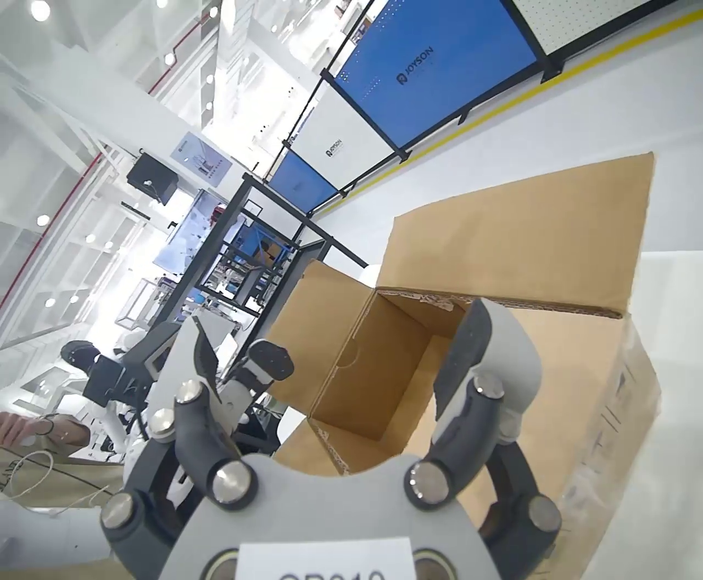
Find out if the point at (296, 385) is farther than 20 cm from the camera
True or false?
true
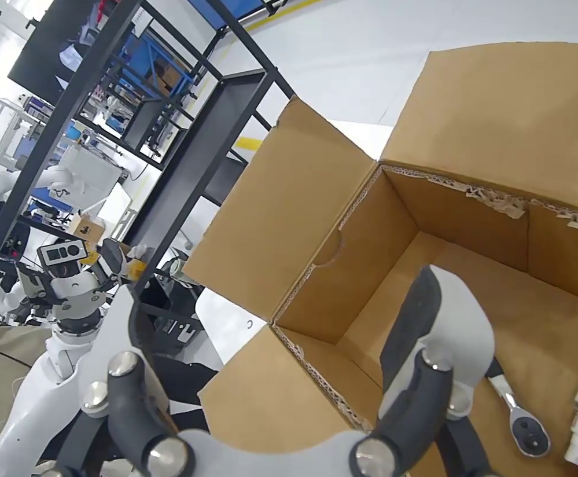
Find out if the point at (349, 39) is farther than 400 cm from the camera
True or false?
false
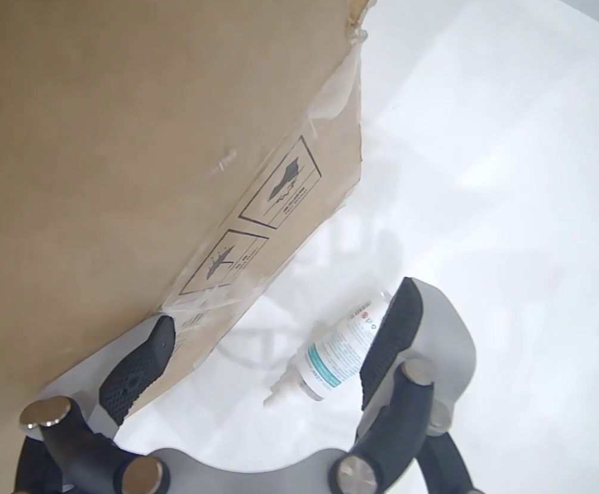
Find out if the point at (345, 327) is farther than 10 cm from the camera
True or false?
true
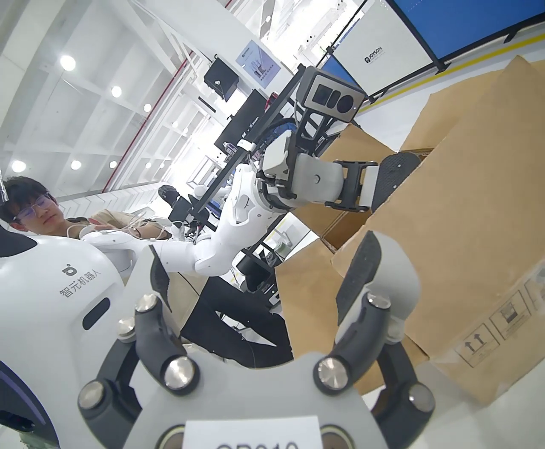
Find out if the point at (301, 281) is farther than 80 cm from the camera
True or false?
false
